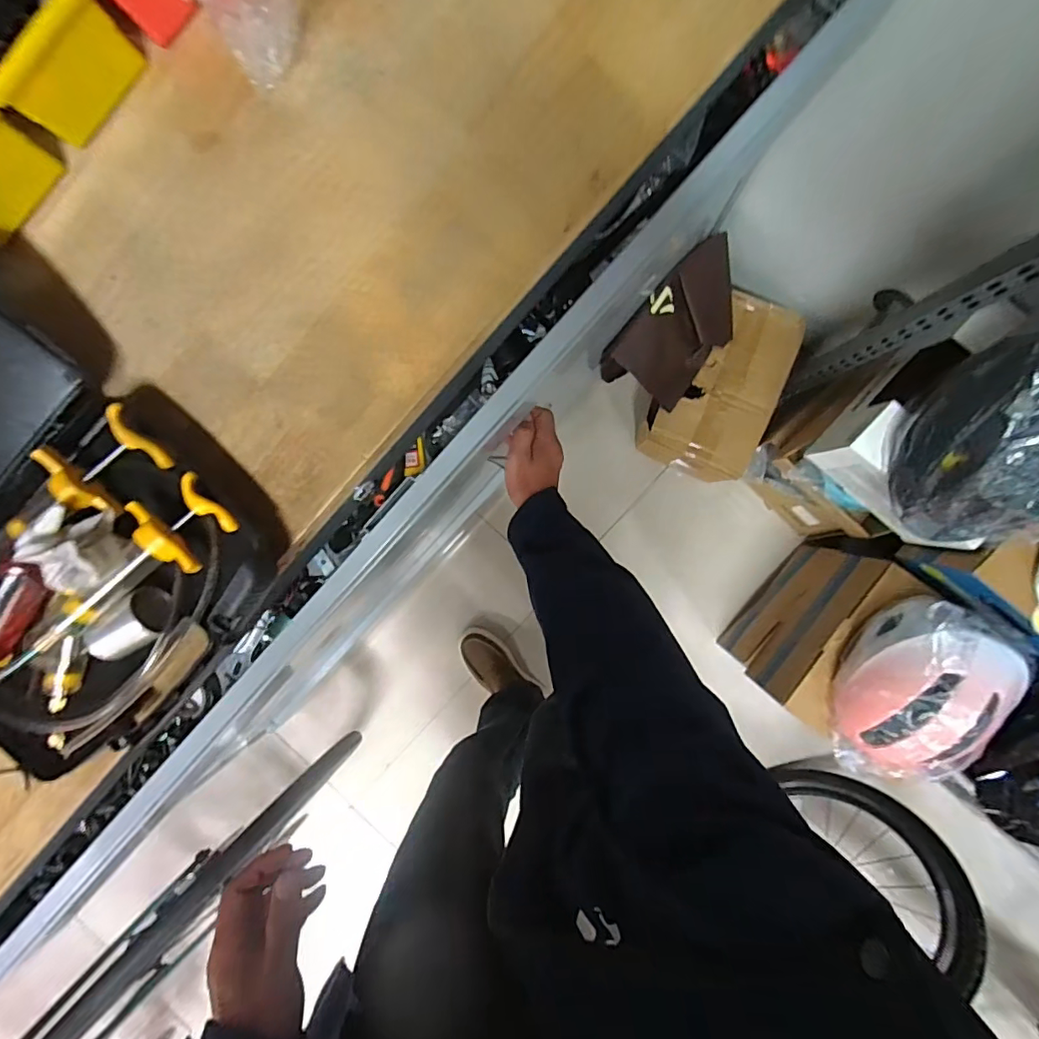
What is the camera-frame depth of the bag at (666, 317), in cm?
103.7
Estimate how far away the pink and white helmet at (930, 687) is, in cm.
78.8
